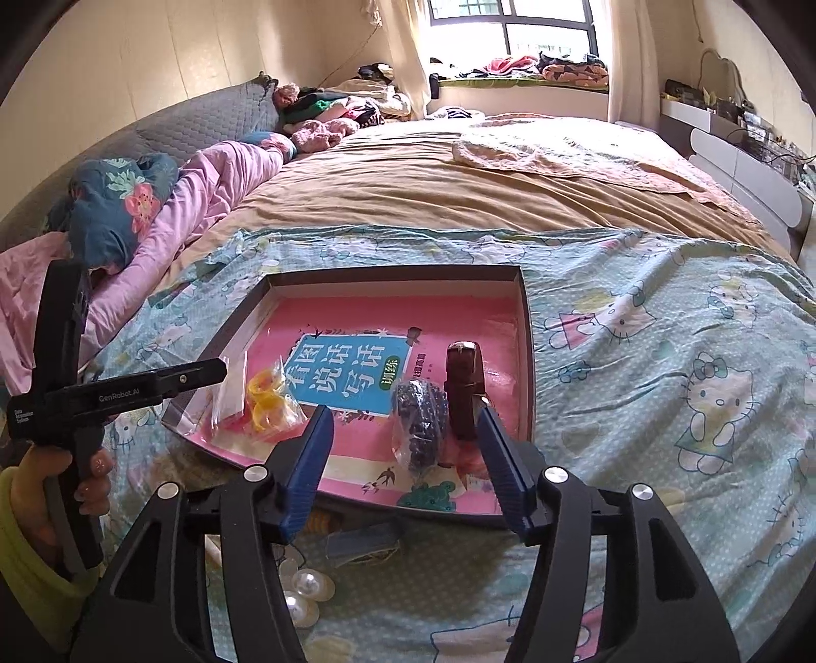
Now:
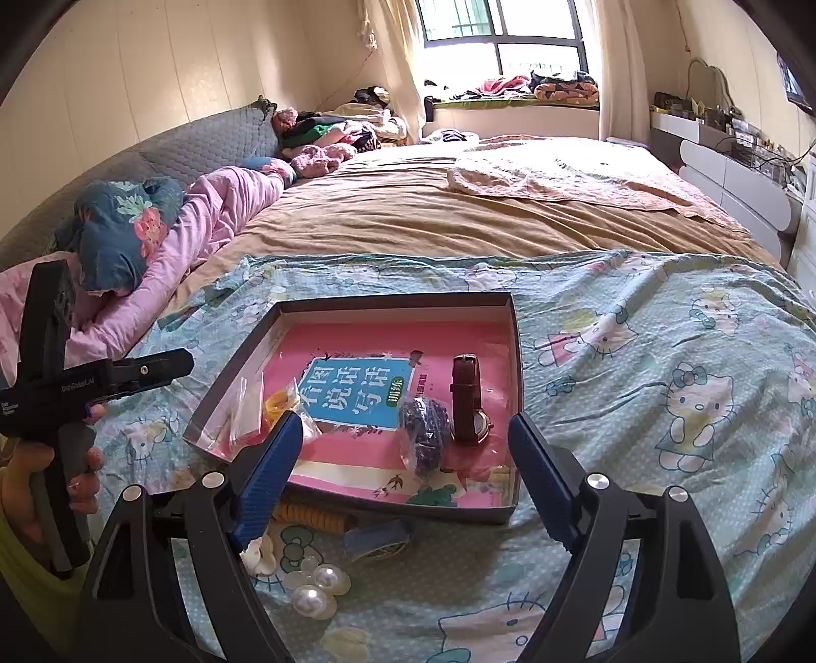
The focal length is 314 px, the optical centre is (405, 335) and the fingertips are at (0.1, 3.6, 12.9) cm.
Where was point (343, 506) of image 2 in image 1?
[329, 501]
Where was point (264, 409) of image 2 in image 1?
[247, 391]
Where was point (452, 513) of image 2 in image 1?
[449, 515]
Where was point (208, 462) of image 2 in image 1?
[189, 448]
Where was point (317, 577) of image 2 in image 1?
[296, 582]
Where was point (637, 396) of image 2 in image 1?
[656, 387]
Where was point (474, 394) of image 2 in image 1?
[475, 382]
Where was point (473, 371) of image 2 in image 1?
[470, 361]
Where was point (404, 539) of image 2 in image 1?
[395, 545]
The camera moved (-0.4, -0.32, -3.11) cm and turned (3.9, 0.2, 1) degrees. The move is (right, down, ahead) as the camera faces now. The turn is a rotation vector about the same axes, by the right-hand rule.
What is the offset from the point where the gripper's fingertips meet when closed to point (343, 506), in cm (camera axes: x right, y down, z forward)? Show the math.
Match in image 1: (329, 501)
Lens distortion: large, but it mostly cancels out here
Corrected for the turn = (329, 501) rotated by (-3.9, -0.2, -1) degrees = (328, 531)
Disparity in y = 531 - 506 = 25 px
Pixels from centre = 531 - 335 = 196 px
Depth = (focal length * move down - pixels from centre * move ahead) / disparity = (314 * (-0.32) - 196 * (-3.11)) / 25 = (-100.48 - (-609.56)) / 25 = 509.08 / 25 = 20.4 cm
Right of the camera: about -4.5 cm
Down from the camera: about 12.6 cm
Offset = (right, down, depth) - fingertips = (-4.5, 12.6, 20.4) - (0.1, 3.6, 12.9) = (-4.6, 9.0, 7.5) cm
If I closed now, would that point be between the fingertips? no
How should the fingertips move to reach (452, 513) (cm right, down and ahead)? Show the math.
Match in image 1: (449, 515)
Lens distortion: large, but it mostly cancels out here
Corrected for the turn = (449, 515) rotated by (-3.9, -0.2, -1) degrees = (453, 544)
Disparity in y = 544 - 513 = 31 px
Pixels from centre = 544 - 335 = 209 px
Depth = (focal length * move down - pixels from centre * move ahead) / disparity = (314 * (-0.32) - 209 * (-3.11)) / 31 = (-100.48 - (-649.99)) / 31 = 549.51 / 31 = 17.7 cm
Right of the camera: about 3.1 cm
Down from the camera: about 11.4 cm
Offset = (right, down, depth) - fingertips = (3.1, 11.4, 17.7) - (0.1, 3.6, 12.9) = (3.0, 7.8, 4.8) cm
If I closed now, would that point be between the fingertips? no
